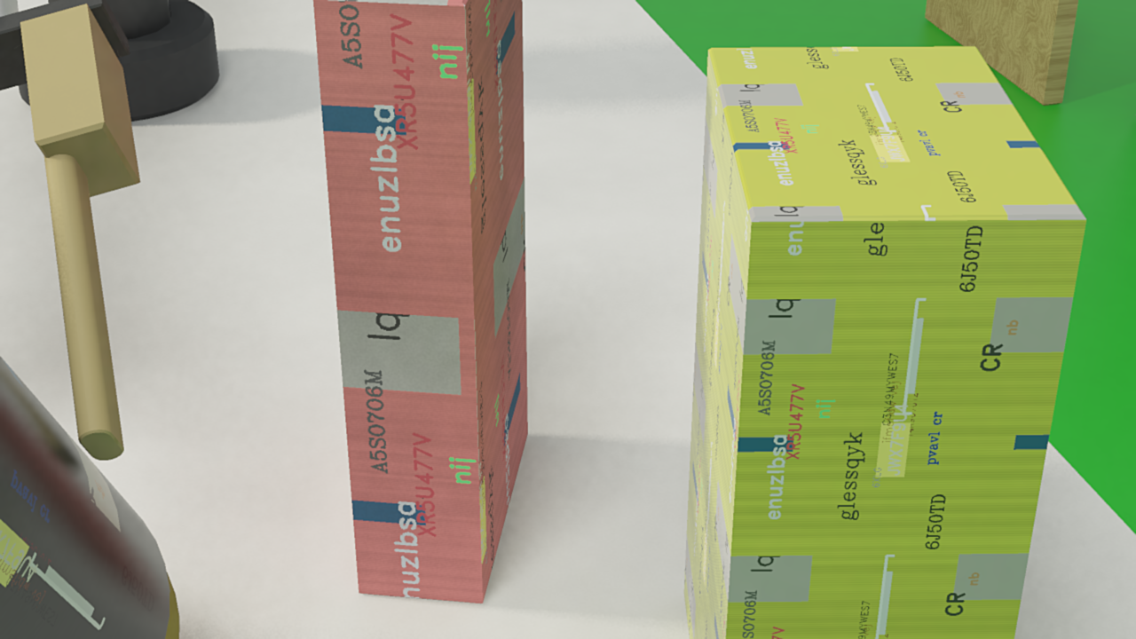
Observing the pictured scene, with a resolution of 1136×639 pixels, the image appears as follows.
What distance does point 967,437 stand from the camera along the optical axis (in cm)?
35.8

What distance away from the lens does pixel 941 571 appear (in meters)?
0.38

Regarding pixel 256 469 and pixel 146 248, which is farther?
pixel 146 248

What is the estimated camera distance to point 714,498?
406 mm

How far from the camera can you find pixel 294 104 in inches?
32.51

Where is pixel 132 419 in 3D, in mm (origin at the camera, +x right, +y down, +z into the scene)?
(-150, 34, 581)

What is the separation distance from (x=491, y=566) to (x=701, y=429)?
0.327 ft

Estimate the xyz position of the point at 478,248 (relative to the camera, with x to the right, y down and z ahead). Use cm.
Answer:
(-2.4, -1.9, 44.6)

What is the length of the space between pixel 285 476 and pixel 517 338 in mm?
91

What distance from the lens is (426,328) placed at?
44.9 cm

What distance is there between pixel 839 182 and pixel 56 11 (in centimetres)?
21.5

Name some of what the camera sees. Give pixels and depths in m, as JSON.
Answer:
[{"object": "box", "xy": [871, 346], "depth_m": 0.346}]

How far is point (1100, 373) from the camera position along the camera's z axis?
73.16 inches

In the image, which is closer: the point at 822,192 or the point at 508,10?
the point at 822,192

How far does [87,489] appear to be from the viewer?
37.6 cm

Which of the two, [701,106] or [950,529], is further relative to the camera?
[701,106]

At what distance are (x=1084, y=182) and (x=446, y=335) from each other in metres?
1.99

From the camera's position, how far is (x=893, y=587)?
378 millimetres
